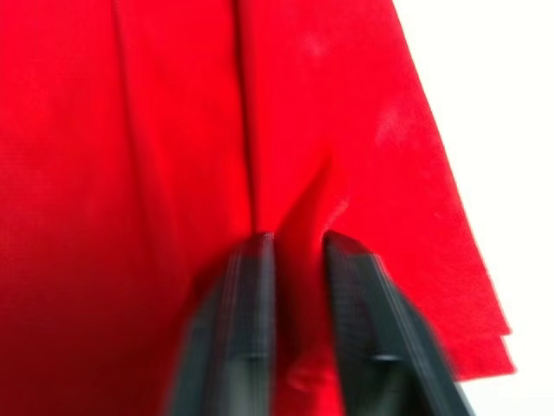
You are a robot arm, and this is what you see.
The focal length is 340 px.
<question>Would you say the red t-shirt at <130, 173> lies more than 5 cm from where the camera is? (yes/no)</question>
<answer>yes</answer>
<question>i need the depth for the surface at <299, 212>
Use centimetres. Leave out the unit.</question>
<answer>9.6</answer>
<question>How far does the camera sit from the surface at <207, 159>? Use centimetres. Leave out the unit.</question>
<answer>10.1</answer>
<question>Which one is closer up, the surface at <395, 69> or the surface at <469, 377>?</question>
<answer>surface at <469, 377></answer>
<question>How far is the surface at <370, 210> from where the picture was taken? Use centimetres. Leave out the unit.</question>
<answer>10.2</answer>
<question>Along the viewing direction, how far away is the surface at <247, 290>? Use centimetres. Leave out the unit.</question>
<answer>6.8</answer>
